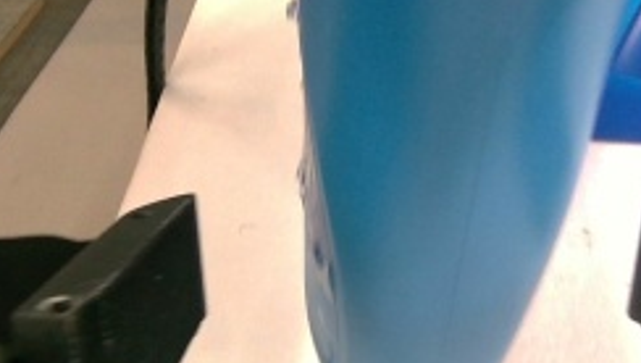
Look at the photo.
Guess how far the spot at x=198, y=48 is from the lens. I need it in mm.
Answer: 365 mm.
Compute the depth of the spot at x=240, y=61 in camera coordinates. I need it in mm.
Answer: 356 mm.
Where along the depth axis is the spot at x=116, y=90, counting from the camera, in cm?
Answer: 141 cm.
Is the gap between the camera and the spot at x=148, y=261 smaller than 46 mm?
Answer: No.
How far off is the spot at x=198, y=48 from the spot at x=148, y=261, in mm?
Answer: 300 mm.
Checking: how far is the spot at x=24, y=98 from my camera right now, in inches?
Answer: 55 in.
